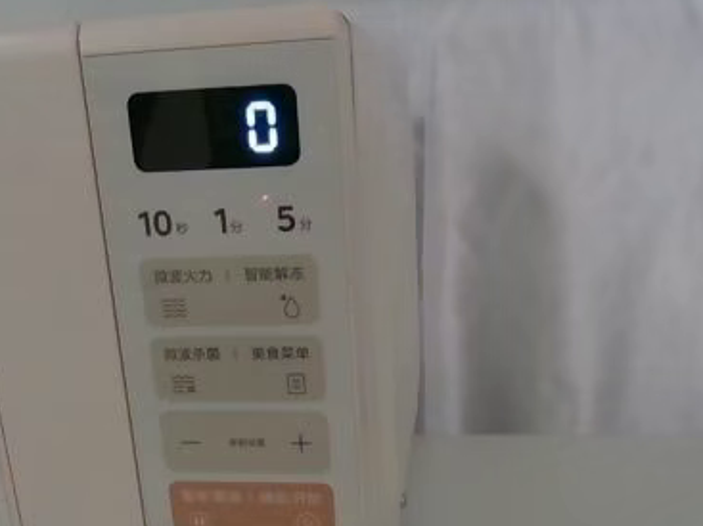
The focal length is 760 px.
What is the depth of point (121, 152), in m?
0.230
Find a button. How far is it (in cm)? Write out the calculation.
Pixel: (202, 440)
Edges: (163, 442), (328, 442)
Size in pixels = 328 - 163 = 165 px
Real size ≈ 5.7 cm
Depth = focal length * real size / size in pixels = 760 * 5.7 / 165 = 26.3 cm
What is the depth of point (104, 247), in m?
0.240
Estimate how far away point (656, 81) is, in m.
0.521
